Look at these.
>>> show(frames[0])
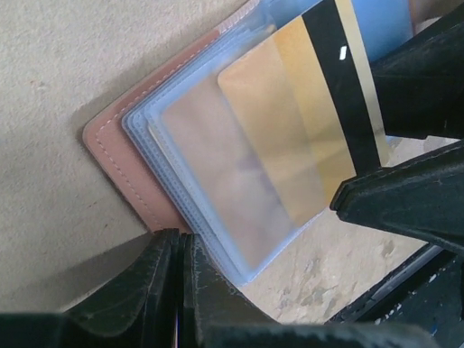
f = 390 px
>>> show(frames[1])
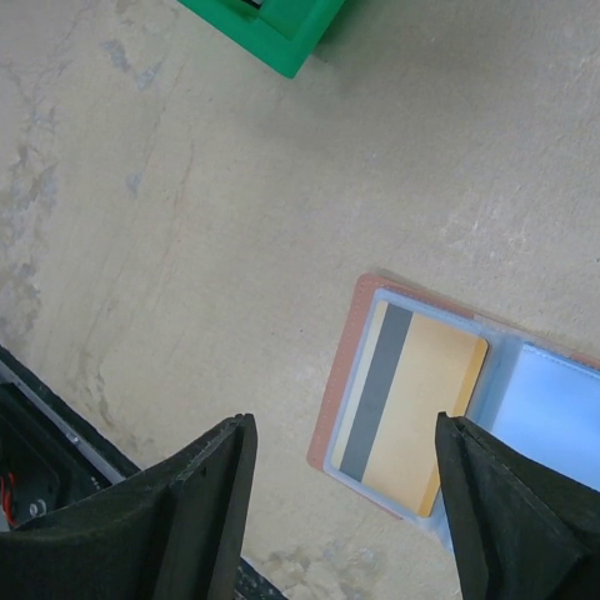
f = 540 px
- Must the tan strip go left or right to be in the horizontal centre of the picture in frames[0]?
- Left.
